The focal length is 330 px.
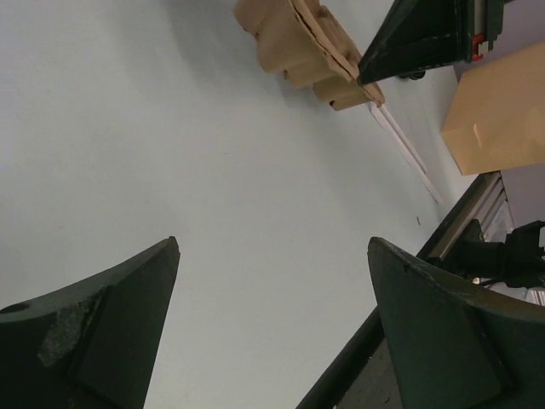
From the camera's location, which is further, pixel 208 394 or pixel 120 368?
pixel 208 394

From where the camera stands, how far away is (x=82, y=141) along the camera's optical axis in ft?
0.767

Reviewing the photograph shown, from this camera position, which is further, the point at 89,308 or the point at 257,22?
the point at 257,22

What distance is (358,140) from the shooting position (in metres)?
0.440

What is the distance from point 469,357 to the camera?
0.238 feet

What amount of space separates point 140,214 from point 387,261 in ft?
0.644

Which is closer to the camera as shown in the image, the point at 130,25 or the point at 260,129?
the point at 130,25

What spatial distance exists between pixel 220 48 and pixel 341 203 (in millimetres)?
217

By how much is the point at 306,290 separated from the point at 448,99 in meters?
0.509

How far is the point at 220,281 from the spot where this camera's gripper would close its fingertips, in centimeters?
15.8

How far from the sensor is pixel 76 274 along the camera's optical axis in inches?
8.80

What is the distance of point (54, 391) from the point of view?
7.0 cm

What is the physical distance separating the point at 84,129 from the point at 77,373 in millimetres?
208

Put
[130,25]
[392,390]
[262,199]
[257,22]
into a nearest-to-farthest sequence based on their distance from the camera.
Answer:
[257,22] < [130,25] < [262,199] < [392,390]

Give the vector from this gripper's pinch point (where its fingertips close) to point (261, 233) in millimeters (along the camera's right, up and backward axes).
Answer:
(-11, -8, -176)

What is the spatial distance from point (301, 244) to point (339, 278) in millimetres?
71

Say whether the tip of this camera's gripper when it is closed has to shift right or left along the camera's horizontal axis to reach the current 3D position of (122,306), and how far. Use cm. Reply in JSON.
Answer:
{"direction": "left", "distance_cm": 4.3}

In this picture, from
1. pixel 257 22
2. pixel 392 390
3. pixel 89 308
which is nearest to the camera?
pixel 89 308

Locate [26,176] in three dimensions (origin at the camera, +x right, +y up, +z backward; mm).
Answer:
(-160, 20, -212)

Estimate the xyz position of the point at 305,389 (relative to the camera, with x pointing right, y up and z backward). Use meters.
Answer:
(0.031, -0.189, -0.343)

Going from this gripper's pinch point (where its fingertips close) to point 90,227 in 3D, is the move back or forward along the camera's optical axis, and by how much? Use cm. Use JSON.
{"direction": "forward", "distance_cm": 8.3}

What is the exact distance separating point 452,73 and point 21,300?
0.766 m

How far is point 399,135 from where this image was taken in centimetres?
50.6

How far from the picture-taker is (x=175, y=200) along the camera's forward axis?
27.3 cm

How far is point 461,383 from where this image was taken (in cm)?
7.6

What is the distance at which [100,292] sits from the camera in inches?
3.42

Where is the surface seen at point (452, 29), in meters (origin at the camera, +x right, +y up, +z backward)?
(0.136, 0.136, -0.252)
